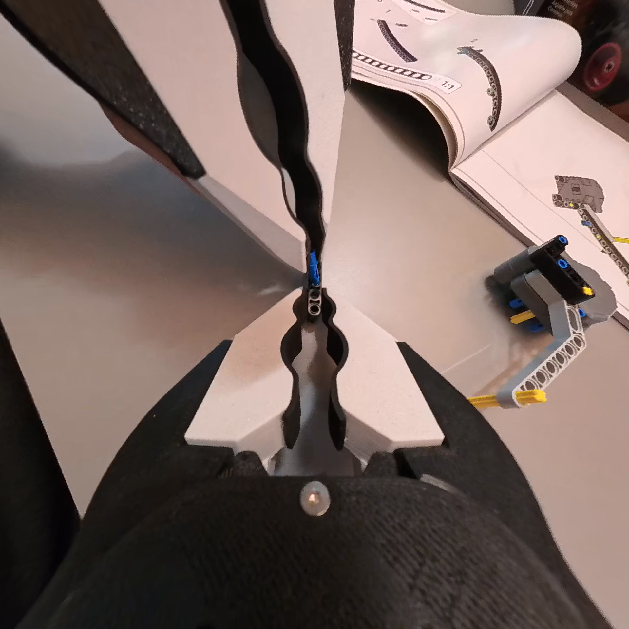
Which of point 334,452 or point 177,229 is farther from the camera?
point 177,229

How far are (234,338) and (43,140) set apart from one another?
21.0 cm

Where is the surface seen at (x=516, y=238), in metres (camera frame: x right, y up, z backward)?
(0.133, 0.050, -0.174)

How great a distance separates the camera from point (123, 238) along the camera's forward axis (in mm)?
159

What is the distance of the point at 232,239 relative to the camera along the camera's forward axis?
0.533 ft

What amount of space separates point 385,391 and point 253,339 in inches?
1.91

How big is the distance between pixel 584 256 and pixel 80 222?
0.32 metres

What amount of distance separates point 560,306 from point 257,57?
163 mm

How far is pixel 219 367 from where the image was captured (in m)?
0.08

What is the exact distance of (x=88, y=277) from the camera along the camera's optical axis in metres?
0.15

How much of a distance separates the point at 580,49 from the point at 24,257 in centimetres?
38.4

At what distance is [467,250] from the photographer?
0.555ft

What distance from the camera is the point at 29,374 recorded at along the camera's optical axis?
13.5 cm

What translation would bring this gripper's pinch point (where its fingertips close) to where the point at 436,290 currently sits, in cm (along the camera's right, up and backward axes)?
(7.4, 0.0, -0.8)

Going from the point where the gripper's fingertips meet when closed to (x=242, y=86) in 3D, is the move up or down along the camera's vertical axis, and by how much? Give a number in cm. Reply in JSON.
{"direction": "up", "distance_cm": 6.8}

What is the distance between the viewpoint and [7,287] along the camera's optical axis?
0.481ft

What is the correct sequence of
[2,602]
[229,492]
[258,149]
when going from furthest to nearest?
[2,602] > [258,149] > [229,492]

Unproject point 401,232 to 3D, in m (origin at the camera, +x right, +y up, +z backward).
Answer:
(0.056, 0.053, -0.170)

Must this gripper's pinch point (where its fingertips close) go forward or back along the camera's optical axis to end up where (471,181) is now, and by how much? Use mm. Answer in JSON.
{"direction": "forward", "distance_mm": 24}

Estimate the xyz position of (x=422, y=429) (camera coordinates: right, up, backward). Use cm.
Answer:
(2.7, -2.9, -6.6)

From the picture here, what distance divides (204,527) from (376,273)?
0.14 metres

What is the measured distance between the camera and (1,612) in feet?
0.40

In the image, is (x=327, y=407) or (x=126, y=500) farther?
(x=327, y=407)

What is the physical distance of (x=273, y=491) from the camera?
0.165ft

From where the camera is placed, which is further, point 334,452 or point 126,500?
point 334,452

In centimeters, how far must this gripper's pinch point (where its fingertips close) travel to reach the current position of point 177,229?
9.3

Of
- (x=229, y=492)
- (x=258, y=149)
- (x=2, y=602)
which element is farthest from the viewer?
(x=2, y=602)
